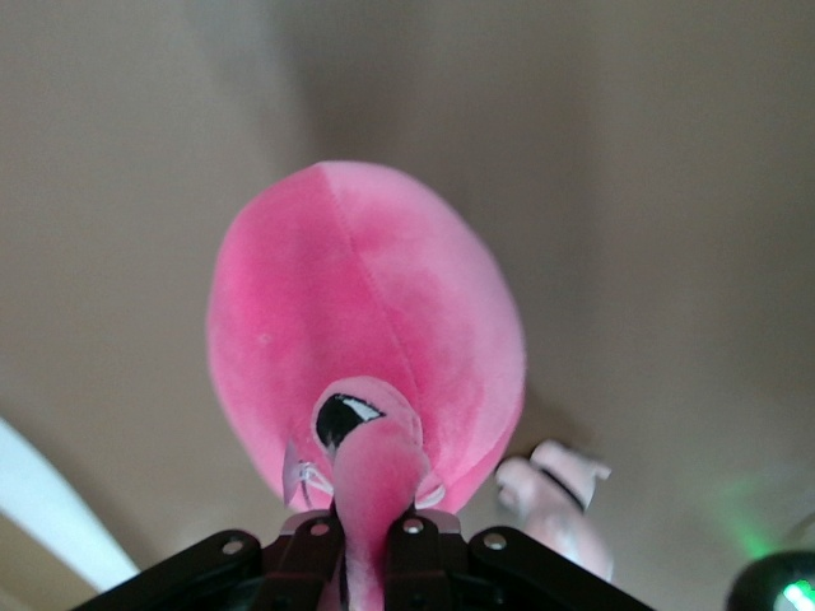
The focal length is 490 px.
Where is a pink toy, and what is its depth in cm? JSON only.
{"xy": [363, 327], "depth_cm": 18.1}
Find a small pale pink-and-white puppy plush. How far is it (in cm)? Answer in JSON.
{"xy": [548, 489], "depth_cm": 58.7}
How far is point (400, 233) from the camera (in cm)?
18.8
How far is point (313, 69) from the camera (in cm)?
37.1
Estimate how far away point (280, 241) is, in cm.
19.9
